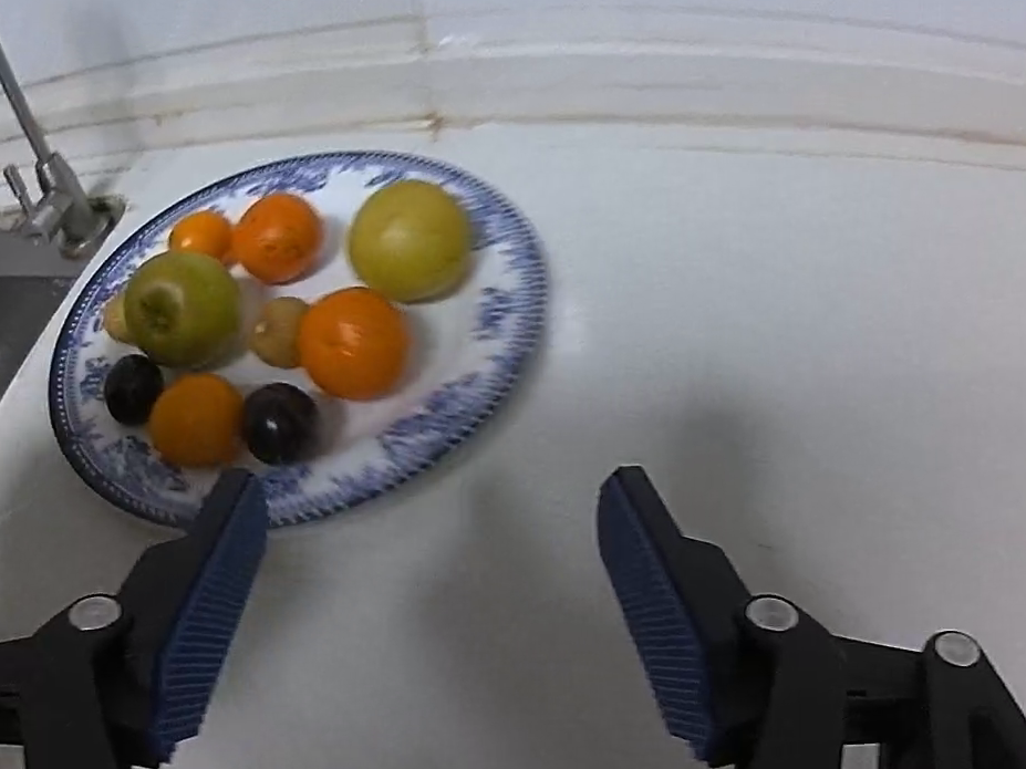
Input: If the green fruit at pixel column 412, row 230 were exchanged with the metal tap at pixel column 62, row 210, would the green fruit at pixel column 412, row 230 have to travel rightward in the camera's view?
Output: No
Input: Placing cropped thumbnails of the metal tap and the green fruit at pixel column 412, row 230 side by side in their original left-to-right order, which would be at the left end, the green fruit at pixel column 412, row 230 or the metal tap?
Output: The metal tap
